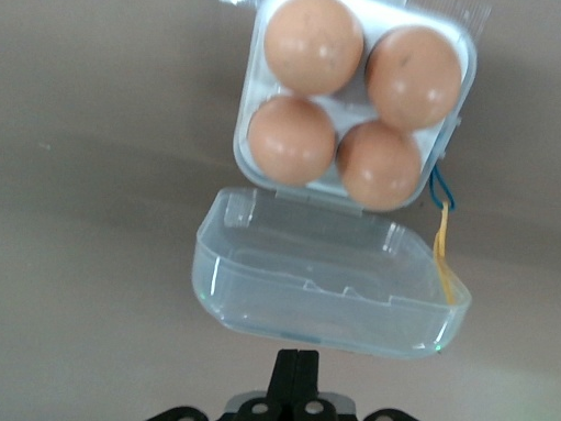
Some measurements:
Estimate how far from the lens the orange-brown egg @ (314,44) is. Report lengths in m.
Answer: about 0.181 metres
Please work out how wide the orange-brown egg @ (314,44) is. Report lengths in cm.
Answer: about 4.2 centimetres
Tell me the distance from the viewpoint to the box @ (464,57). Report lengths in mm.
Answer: about 216 millimetres
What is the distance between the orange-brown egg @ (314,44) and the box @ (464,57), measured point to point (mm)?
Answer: about 84 millimetres
